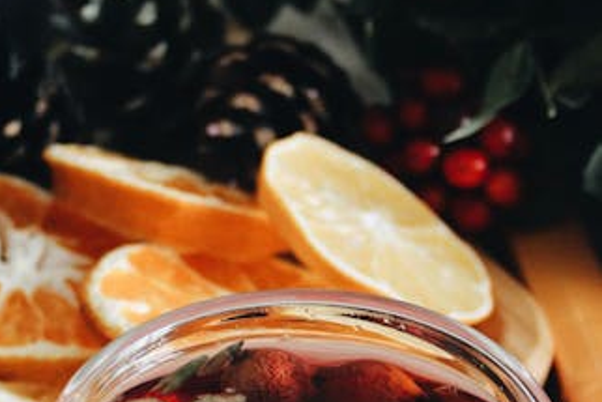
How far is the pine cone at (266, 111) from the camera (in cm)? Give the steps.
Endpoints: (192, 112), (361, 112)
Physical size ~ 4.0 cm
Apparent size = 361 - 192 = 169 px
Focal length ~ 2970 px
Depth = focal length * physical size / apparent size = 2970 * 4.0 / 169 = 70.3 cm
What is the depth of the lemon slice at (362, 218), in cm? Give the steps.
Endpoints: (265, 152), (488, 320)
Physical size ~ 6.3 cm
Apparent size = sqrt((488 - 265)**2 + (320 - 152)**2) = 279 px
Depth = focal length * physical size / apparent size = 2970 * 6.3 / 279 = 67.1 cm
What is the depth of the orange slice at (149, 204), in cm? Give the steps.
Endpoints: (51, 181), (278, 234)
Physical size ~ 5.4 cm
Apparent size = sqrt((278 - 51)**2 + (234 - 181)**2) = 233 px
Depth = focal length * physical size / apparent size = 2970 * 5.4 / 233 = 68.8 cm
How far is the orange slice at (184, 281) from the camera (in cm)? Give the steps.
Endpoints: (97, 329), (306, 271)
Physical size ~ 4.9 cm
Apparent size = sqrt((306 - 97)**2 + (329 - 271)**2) = 217 px
Depth = focal length * physical size / apparent size = 2970 * 4.9 / 217 = 67.1 cm
